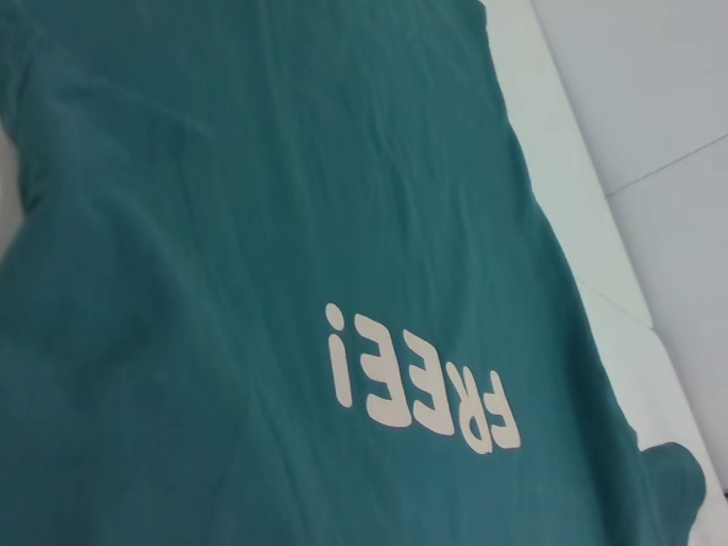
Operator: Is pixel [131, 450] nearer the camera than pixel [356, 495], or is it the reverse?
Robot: pixel [131, 450]
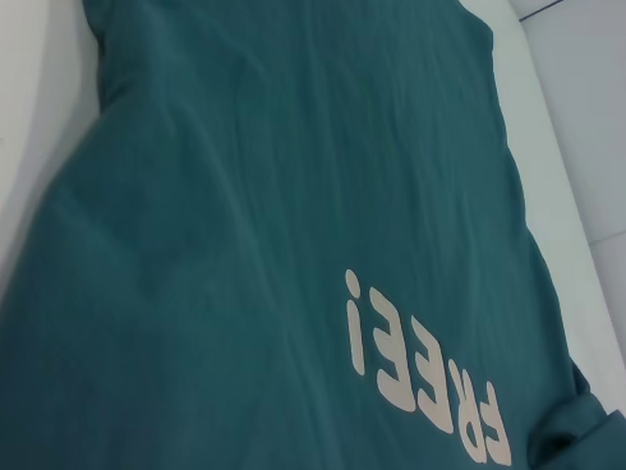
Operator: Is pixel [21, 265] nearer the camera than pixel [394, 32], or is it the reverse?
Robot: pixel [21, 265]
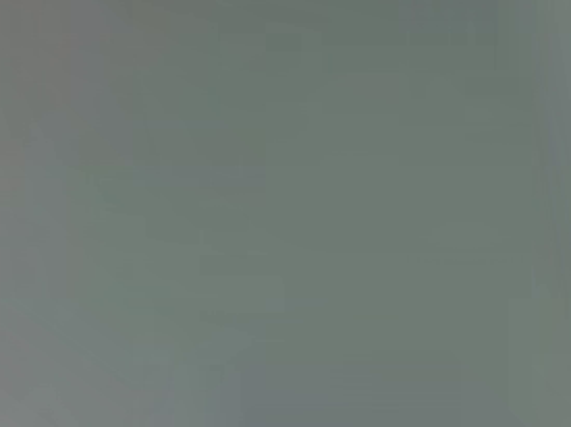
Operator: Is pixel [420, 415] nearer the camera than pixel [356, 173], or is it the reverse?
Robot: pixel [420, 415]
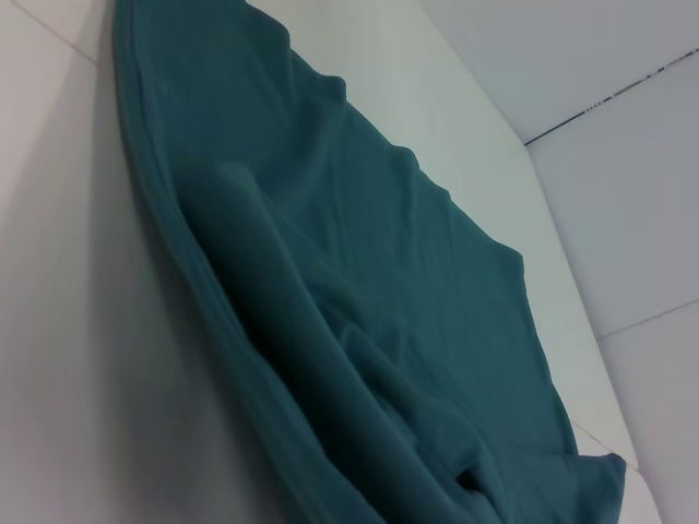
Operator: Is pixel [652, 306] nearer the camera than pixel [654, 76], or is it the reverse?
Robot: pixel [652, 306]
